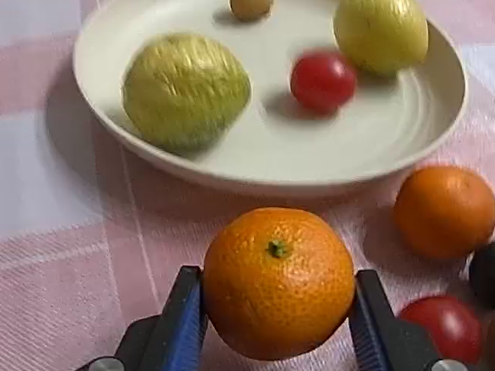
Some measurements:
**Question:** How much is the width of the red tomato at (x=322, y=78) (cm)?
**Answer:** 2.9

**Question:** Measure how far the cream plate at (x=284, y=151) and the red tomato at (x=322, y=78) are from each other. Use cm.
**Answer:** 3.7

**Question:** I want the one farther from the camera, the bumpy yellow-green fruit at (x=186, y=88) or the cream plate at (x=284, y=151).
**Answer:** cream plate

